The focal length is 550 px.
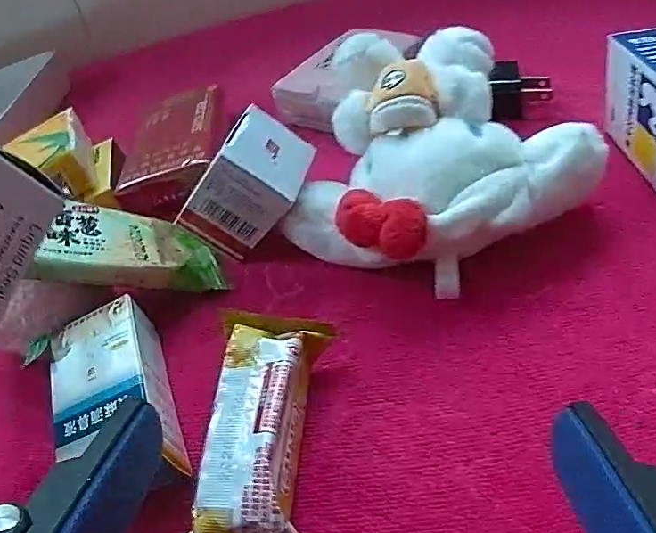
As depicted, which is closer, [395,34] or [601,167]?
[601,167]

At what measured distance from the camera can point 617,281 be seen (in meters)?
0.174

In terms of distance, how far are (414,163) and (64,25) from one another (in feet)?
1.406

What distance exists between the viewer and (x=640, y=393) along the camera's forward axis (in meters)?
0.144

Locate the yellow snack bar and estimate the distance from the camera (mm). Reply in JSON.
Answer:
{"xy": [256, 454], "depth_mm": 138}

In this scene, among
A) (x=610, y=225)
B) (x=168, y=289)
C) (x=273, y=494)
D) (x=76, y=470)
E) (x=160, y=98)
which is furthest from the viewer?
(x=160, y=98)

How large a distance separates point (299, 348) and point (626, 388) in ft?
0.333

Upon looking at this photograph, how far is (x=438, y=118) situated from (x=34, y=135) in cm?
20.5

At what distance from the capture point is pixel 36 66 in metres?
0.416

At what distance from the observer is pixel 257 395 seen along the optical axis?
153 millimetres

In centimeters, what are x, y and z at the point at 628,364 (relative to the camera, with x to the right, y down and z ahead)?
(9.4, 3.1, 15.2)

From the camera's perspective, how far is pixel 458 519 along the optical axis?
0.135 m

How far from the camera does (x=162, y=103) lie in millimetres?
303

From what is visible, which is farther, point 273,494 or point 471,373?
point 471,373

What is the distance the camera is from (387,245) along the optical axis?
174 mm

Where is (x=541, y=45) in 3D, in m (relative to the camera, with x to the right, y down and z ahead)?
(0.129, -0.135, 0.299)

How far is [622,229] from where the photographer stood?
189mm

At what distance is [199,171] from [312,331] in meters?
0.114
